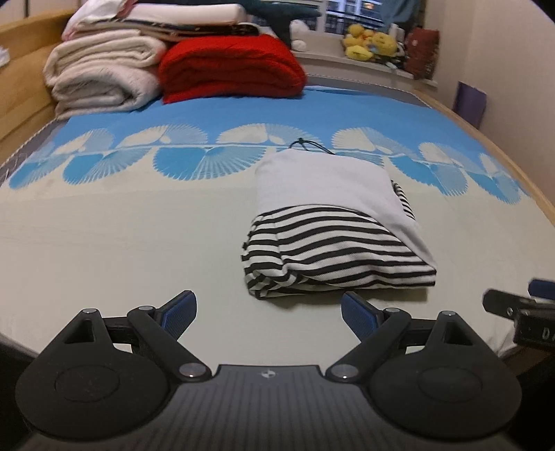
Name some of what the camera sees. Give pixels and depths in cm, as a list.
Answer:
- bed sheet (121, 243): 37.6 cm
- red blanket (229, 66): 80.5 cm

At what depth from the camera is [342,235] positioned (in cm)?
30.2

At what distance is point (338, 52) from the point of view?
1.303m

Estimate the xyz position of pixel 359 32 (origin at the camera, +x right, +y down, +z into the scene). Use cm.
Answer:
(56.2, -126.6, 121.2)

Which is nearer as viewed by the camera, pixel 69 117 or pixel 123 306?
pixel 123 306

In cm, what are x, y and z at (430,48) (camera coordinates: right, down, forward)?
(97.7, -111.3, 104.0)

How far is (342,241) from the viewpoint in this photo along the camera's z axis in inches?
11.71

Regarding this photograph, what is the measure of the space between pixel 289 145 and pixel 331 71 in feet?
3.268

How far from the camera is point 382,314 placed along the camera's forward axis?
0.095 metres

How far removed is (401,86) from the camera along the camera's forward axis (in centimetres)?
129.1

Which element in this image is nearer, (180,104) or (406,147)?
(406,147)

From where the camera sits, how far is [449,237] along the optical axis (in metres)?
0.412

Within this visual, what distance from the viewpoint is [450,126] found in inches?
36.24

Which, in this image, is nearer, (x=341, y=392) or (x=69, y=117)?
(x=341, y=392)

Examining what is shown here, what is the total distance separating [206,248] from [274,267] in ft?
0.455

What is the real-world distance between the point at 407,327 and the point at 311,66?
1.540m

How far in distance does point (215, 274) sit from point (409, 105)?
4.171 ft

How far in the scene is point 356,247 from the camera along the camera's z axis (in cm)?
29.4
